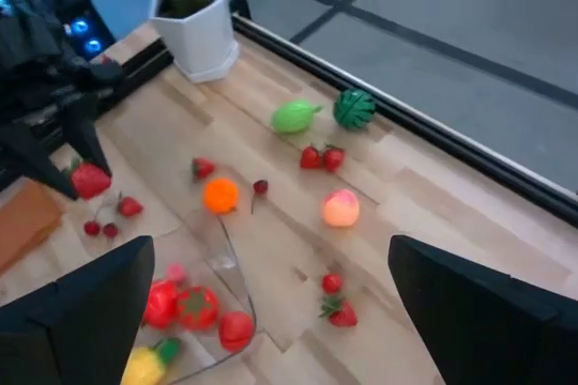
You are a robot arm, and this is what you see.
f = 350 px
[request] To shift a digital zoom from framing the red strawberry @ (x=310, y=159) to framing the tomato @ (x=197, y=299), which horizontal direction must the view pan in the image, left or right?
[reply] left
[request] If objects were handed over in order from the top of the image to the bottom, which of the red strawberry @ (x=310, y=159) or the tomato @ (x=197, y=299) would be handed over first?
[reply] the red strawberry
[request] A scan reads the image's pixels row by row starting from the top. Which does it reach first, the red strawberry @ (x=310, y=159) or the tomato @ (x=197, y=299)?
[reply] the red strawberry
[request] In which direction, rightward or leftward from the camera, would a sideways sweep of the tomato @ (x=197, y=299) bring it into contact with the red strawberry @ (x=310, y=159)?
[reply] rightward
